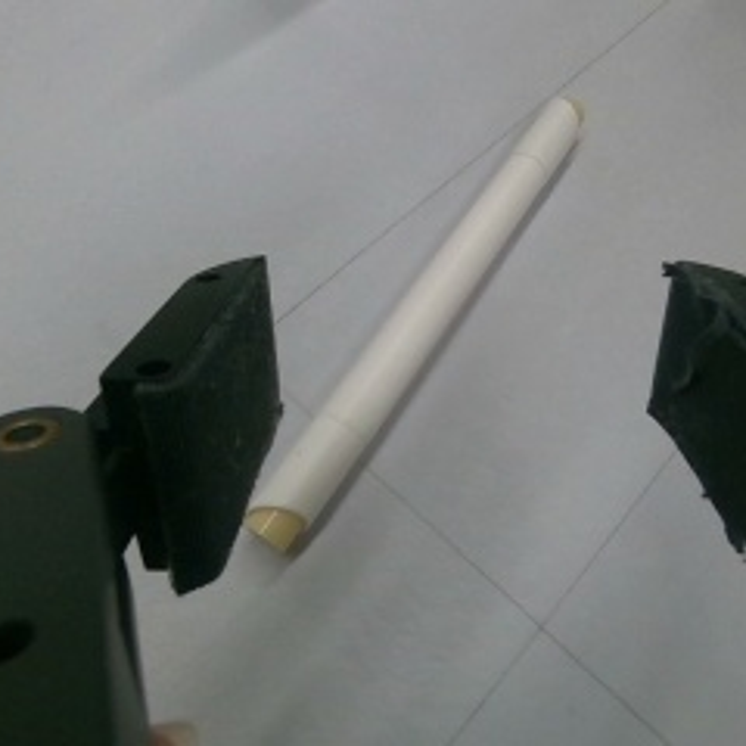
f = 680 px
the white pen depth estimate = 16 cm
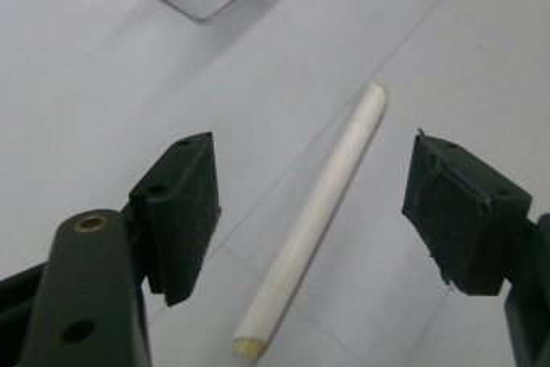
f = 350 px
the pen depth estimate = 16 cm
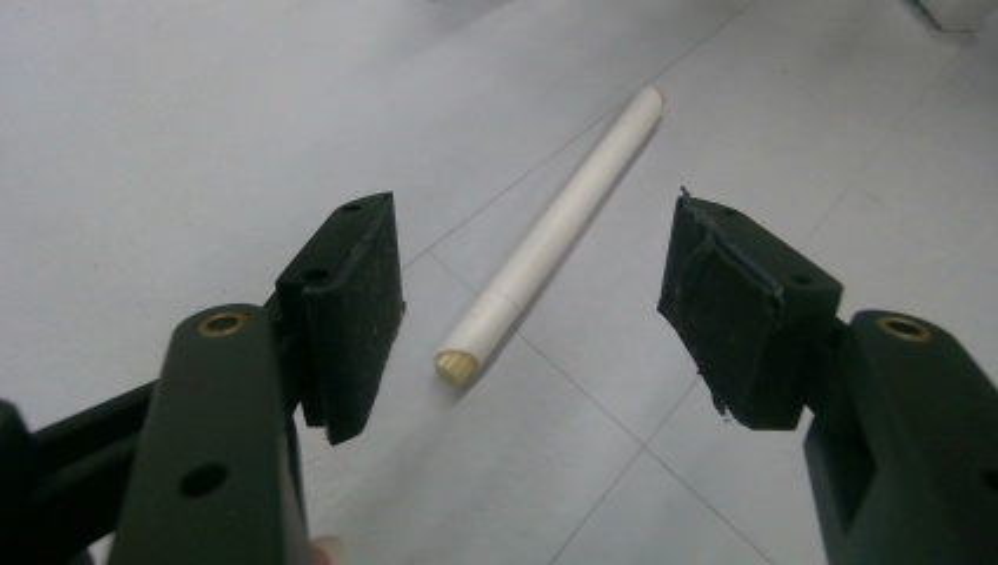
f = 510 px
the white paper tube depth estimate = 17 cm
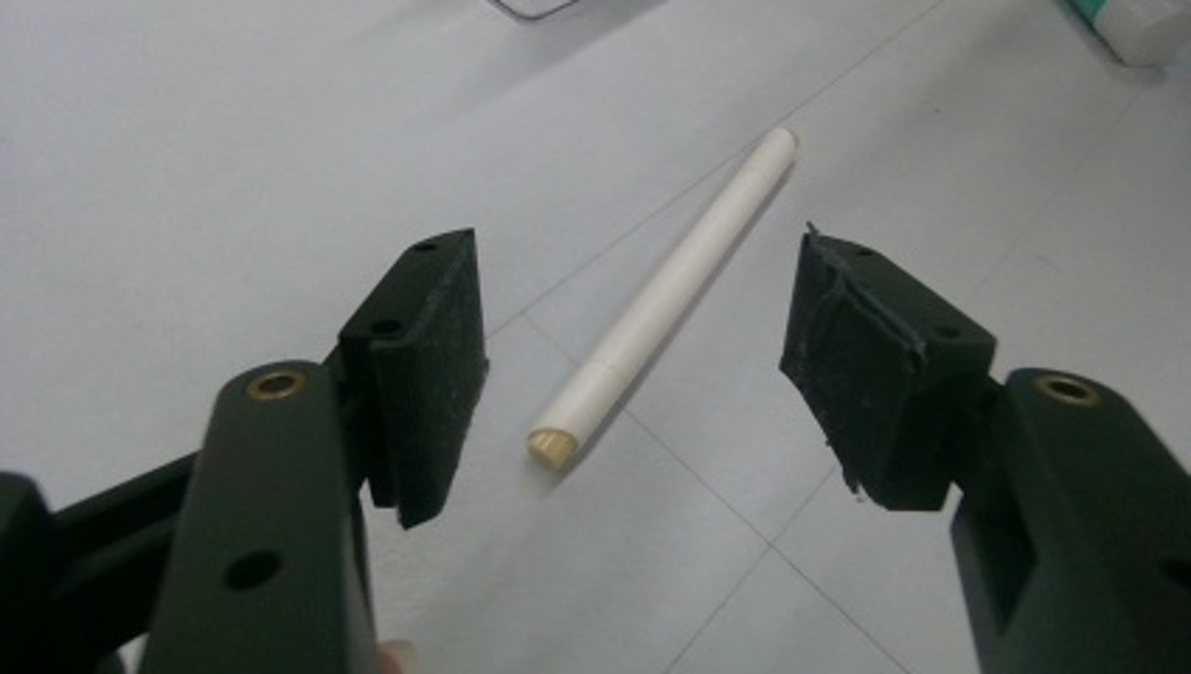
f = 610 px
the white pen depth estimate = 18 cm
